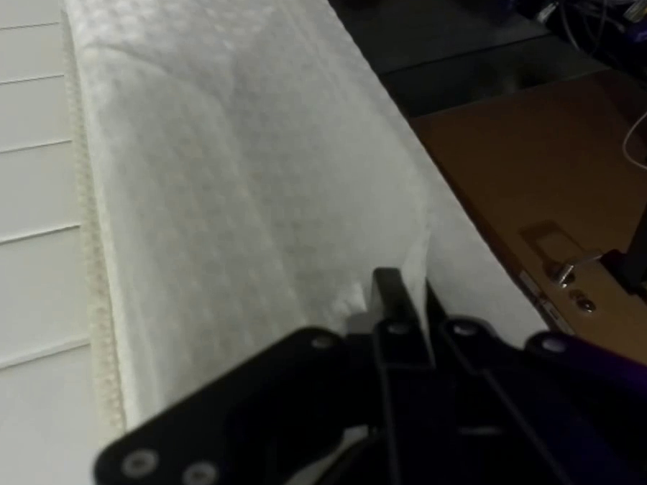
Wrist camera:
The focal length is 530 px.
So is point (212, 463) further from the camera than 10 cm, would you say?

No

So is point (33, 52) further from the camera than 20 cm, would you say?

Yes

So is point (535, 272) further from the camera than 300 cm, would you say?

No

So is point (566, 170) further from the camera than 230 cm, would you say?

No

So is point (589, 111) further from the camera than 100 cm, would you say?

Yes

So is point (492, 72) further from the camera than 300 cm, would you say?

No

